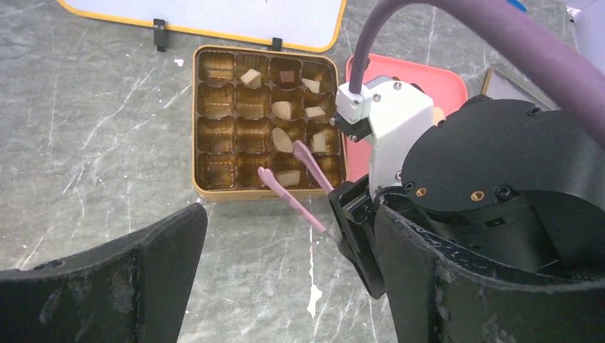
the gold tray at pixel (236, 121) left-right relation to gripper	Left.
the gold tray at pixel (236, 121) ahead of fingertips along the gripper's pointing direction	19.8 centimetres.
